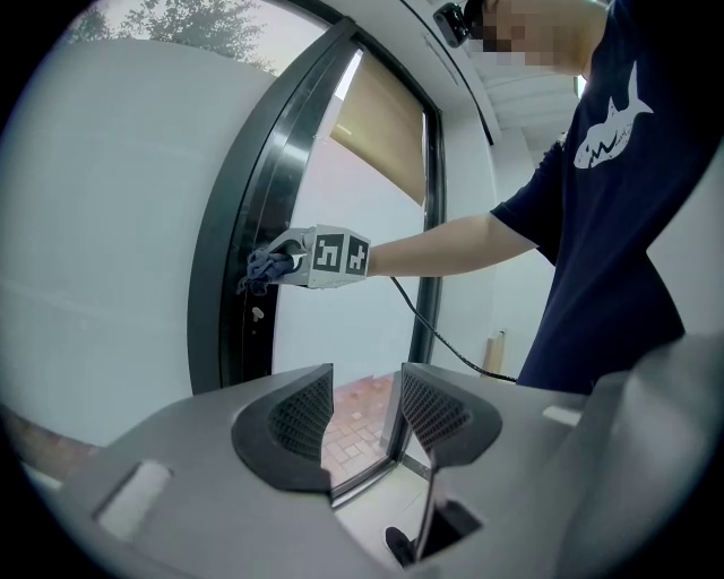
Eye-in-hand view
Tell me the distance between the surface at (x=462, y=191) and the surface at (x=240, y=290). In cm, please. 115.1 cm.
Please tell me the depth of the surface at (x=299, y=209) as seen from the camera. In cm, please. 42.2 cm.
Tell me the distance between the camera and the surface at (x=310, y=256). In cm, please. 25.1 cm.
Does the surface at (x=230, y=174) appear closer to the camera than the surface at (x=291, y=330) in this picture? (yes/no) Yes.
